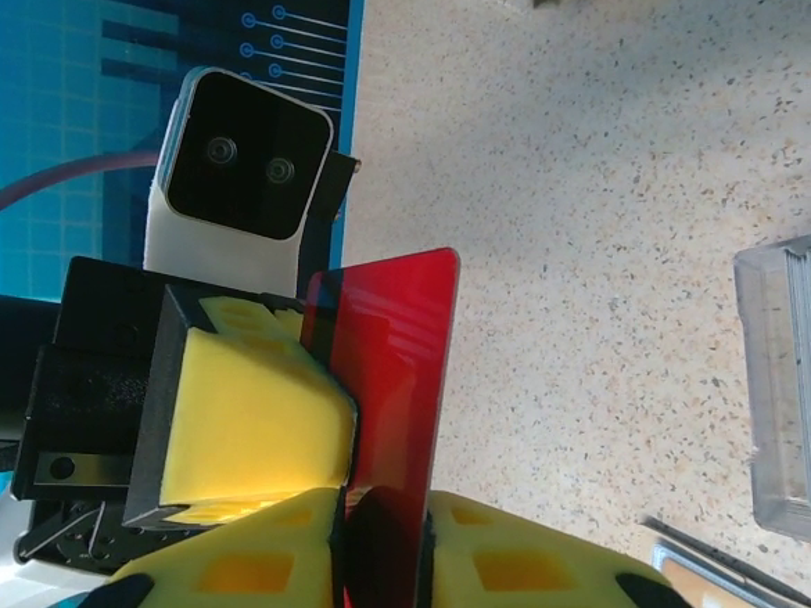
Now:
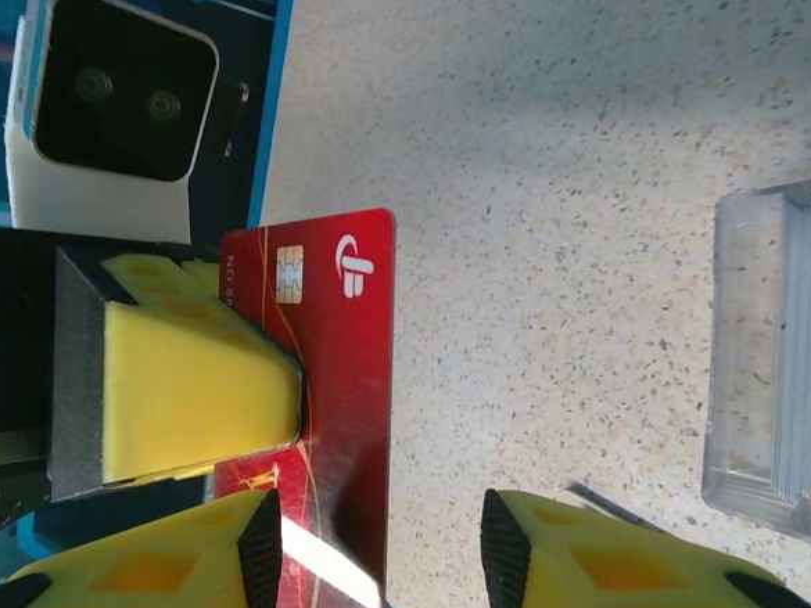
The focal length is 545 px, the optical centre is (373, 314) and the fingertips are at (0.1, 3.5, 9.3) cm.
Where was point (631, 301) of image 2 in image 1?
[681, 343]
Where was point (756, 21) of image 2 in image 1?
[760, 93]
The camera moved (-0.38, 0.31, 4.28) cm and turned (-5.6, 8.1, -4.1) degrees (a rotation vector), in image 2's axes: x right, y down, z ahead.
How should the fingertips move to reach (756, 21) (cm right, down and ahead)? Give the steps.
Same point in image 1: (760, 93)
Lens distortion: small
Corrected for the turn = (760, 93) rotated by (5.6, -8.1, 4.1) degrees = (682, 76)
Parallax in x = 682 − 756 = -74 px
Pixels from centre = 682 − 373 = 309 px
Depth = (focal length × move right − pixels from centre × move ahead) / parallax = (545 × (-0.38) − 309 × 4.28) / (-74) = (-207.1 − 1322.52) / (-74) = -1529.62 / (-74) = 20.7 cm
Right of the camera ≈ 14.7 cm
Down from the camera ≈ -11.3 cm
Offset = (right, down, depth) − fingertips = (14.7, -11.3, 20.7) − (0.1, 3.5, 9.3) = (14.6, -14.8, 11.4) cm
Would closing now pinch that exact spot? no
